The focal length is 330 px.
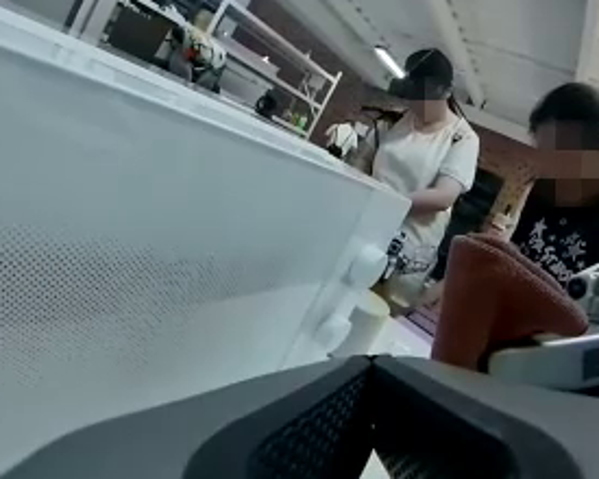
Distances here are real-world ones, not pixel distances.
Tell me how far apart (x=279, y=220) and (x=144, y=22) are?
2584 mm

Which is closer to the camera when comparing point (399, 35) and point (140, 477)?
point (140, 477)

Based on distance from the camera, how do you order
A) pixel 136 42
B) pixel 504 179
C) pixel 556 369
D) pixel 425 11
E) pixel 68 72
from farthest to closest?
pixel 504 179 > pixel 425 11 > pixel 136 42 > pixel 556 369 > pixel 68 72

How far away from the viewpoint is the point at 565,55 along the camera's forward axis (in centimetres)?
216.8

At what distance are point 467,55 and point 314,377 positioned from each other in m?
4.30

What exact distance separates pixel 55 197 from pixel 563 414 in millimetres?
161

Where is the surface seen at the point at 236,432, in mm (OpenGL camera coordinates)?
(-15, -43, -70)

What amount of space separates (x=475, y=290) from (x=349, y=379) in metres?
0.09

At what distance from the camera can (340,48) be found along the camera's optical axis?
3.95 m

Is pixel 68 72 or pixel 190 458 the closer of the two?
pixel 190 458

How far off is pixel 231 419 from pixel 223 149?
0.10m

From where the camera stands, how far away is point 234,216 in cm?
16.7

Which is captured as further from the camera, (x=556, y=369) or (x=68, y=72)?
(x=556, y=369)

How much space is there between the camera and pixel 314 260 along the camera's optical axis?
9.88 inches

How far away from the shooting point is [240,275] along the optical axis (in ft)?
0.64

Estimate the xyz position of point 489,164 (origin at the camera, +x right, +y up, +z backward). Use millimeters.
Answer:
(2400, 939, -3655)

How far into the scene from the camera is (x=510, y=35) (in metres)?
2.46

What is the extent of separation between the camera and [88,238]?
4.72 inches

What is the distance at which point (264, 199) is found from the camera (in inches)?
6.91

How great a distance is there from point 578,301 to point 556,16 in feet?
10.06

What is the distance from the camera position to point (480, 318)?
148 millimetres

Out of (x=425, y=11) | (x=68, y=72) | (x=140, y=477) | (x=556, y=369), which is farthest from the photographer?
(x=425, y=11)

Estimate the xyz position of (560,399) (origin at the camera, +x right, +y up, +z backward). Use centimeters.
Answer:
(6.4, -4.3, -6.4)
